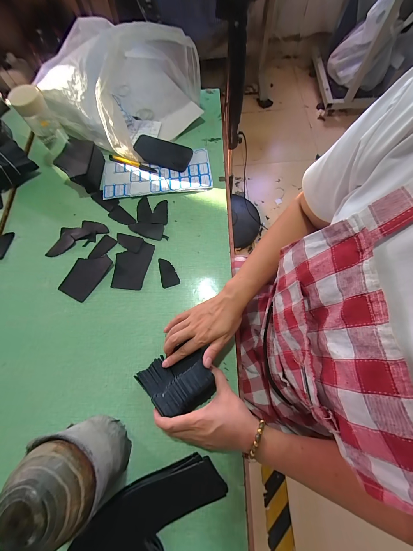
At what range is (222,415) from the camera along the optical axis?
327 millimetres

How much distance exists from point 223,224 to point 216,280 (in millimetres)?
133

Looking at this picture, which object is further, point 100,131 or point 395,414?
point 100,131

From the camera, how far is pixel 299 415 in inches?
15.14

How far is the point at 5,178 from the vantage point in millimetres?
526

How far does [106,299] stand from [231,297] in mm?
255

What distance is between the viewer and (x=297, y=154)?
1548 millimetres

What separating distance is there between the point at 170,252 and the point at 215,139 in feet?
1.12

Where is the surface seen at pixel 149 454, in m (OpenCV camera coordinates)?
(-0.092, 0.289, 0.367)

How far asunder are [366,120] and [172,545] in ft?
1.93

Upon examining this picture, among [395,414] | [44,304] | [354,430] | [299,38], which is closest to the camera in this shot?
[395,414]

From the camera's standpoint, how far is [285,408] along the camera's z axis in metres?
0.40

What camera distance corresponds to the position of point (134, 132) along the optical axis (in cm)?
59.8

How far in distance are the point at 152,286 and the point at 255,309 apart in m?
0.22

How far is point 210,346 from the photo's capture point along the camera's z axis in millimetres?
368

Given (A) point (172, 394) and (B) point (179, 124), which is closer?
(A) point (172, 394)

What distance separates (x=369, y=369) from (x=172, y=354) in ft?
0.91

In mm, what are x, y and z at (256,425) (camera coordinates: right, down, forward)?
(71, 210, 318)

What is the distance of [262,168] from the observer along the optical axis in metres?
1.48

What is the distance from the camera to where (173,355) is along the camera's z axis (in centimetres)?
37.8

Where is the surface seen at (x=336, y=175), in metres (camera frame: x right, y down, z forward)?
(0.155, -0.120, 0.272)

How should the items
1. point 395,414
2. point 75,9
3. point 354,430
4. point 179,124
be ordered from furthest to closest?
point 75,9 → point 179,124 → point 354,430 → point 395,414

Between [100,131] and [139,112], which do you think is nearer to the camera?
[100,131]
